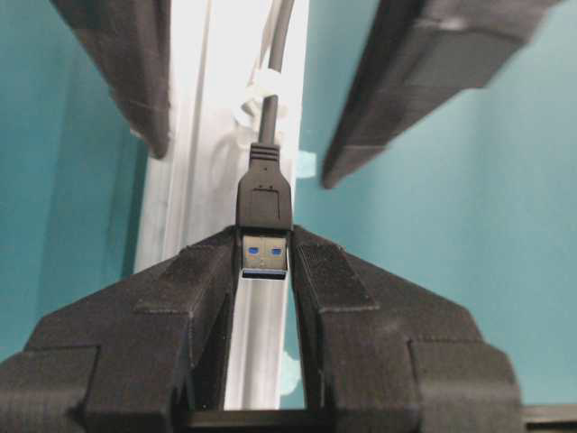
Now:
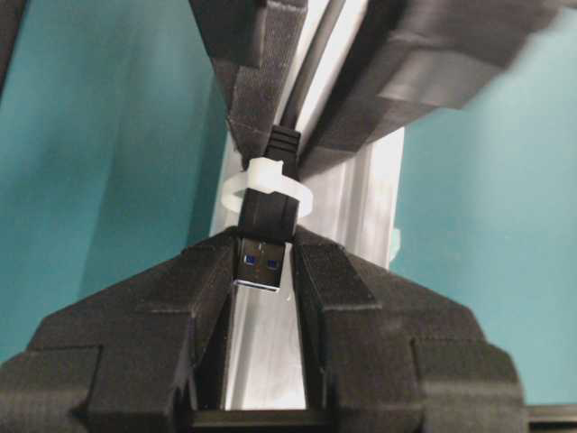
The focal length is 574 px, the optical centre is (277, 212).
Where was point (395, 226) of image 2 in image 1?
[294, 361]
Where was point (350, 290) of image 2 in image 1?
on the gripper
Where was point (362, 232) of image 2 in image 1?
[255, 387]
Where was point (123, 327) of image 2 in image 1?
on the gripper
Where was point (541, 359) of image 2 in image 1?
out of view
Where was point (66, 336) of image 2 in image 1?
on the gripper
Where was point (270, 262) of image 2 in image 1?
moved
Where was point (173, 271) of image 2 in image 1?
on the gripper
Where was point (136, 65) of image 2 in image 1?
[51, 230]
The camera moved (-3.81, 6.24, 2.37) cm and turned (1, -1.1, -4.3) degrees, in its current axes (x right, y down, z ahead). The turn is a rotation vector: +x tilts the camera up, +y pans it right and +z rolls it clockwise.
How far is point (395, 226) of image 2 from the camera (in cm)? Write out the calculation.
In image 1: (294, 361)
Lens distortion: small
Without the rotation = (294, 361) rotated by (-1, 1.1, 4.3) degrees = (293, 373)
Parallax in y = 373 - 226 = 147 px
Pixels from centre = 373 - 212 = 161 px
Depth = (focal length × move down - pixels from centre × move ahead) / parallax = (574 × 6.24 - 161 × 2.37) / 147 = (3581.76 - 381.57) / 147 = 3200.19 / 147 = 21.8 cm
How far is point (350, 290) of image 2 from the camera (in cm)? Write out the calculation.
In image 1: it moves with the camera, so can't triangulate
Depth by eye ≈ 9.7 cm
